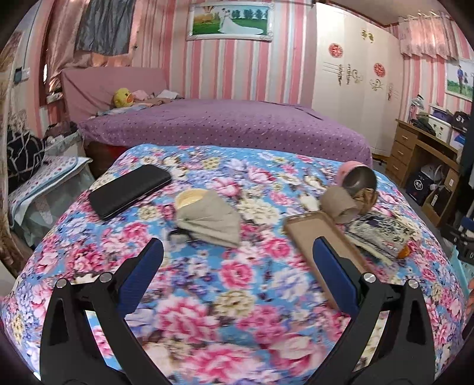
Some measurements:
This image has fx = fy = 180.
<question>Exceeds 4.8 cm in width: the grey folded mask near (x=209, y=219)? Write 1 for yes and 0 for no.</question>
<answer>1</answer>
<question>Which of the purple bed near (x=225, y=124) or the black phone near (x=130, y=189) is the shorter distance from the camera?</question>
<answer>The black phone sits closer.</answer>
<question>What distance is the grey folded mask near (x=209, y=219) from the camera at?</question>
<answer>Roughly 21.4 cm.</answer>
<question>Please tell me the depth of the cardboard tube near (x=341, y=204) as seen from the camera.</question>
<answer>23.8 cm from the camera.</answer>
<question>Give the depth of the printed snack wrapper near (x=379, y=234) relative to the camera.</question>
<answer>Roughly 19.3 cm.</answer>
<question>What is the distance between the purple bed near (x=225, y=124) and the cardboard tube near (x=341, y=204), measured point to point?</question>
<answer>Around 82.8 cm, point to point.</answer>
